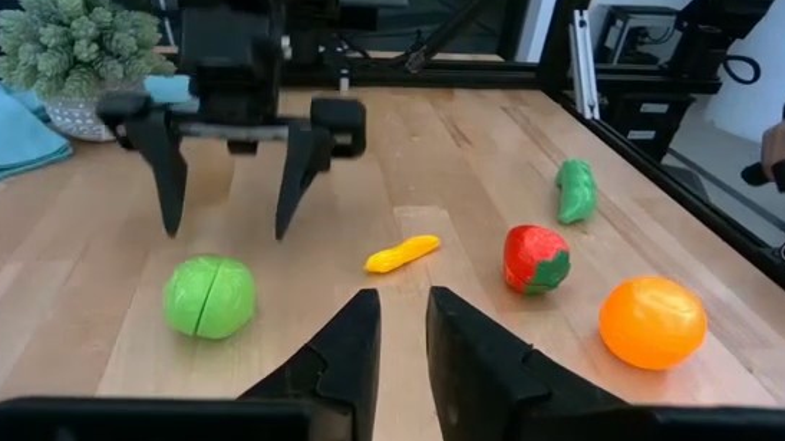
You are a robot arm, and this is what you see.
If a marble started at the green ball and rolled straight toward the right edge of the photo, would it cross the photo's centre line? yes
If the green ball were turned to face the orange fruit at <652, 313>, would it be facing to the right or left in the photo? right
Measuring x from the photo's centre, increasing to the left, is the orange fruit at <652, 313>'s horizontal error negative or positive? negative
